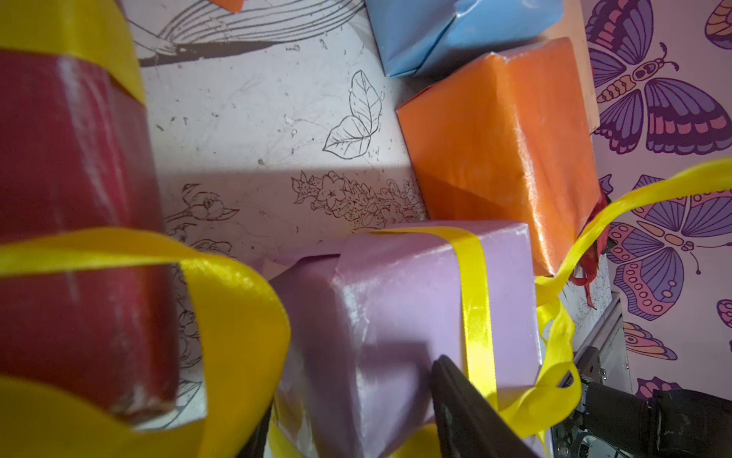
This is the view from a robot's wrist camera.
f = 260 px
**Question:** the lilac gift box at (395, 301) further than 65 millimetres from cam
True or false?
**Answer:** true

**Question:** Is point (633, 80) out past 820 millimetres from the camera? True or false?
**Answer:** false

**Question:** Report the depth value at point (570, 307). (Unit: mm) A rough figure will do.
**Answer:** approx. 385 millimetres

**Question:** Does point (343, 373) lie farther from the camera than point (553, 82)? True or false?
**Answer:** false

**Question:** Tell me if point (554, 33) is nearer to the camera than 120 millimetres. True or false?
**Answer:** false

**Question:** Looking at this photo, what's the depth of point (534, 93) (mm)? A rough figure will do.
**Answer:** approx. 157 millimetres

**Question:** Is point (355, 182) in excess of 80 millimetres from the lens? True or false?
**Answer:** true

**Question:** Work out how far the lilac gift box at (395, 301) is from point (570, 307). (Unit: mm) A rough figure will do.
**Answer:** approx. 444 millimetres

